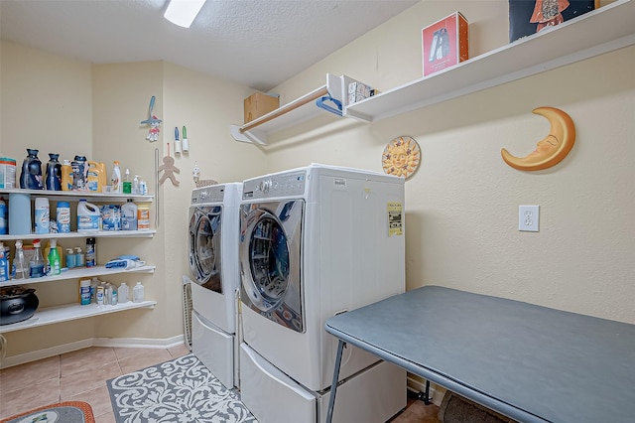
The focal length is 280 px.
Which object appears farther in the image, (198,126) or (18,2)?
(198,126)

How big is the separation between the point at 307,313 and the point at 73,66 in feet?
9.75

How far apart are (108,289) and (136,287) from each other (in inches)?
8.1

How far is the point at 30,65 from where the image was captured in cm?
228

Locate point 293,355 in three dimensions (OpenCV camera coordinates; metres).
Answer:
(-0.12, 0.68, 1.34)

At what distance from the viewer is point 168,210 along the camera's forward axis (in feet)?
8.41

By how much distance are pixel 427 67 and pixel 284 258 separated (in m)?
1.33

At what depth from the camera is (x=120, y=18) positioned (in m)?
1.98

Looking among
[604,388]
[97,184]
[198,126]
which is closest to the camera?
[604,388]

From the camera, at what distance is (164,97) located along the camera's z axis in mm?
2545

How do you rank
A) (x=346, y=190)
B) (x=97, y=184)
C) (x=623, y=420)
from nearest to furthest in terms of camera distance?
(x=623, y=420), (x=346, y=190), (x=97, y=184)

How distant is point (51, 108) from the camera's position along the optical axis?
2.36 meters

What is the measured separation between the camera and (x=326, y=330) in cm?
114

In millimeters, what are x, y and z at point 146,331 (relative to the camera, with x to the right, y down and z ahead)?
(-1536, 1073, 2533)

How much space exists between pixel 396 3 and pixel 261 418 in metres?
2.68

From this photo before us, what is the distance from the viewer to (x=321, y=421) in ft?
4.15

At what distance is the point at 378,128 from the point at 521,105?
2.94ft

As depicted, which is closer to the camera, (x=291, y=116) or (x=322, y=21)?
(x=322, y=21)

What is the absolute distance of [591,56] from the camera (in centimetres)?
126

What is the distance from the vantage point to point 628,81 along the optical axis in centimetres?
119

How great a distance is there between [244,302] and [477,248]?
1390mm

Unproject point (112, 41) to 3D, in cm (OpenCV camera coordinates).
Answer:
(-162, -135, 223)
